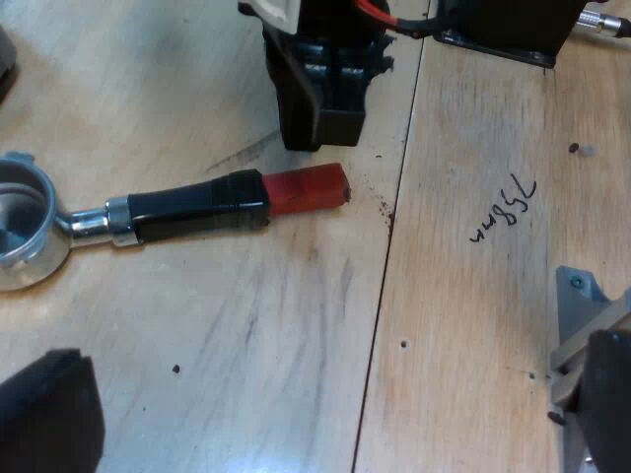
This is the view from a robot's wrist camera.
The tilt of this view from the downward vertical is 34 degrees.
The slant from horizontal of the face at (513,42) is 89 degrees.
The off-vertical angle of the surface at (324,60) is 81 degrees.
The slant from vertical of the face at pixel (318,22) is 30 degrees.
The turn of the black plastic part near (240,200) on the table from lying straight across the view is 12 degrees.
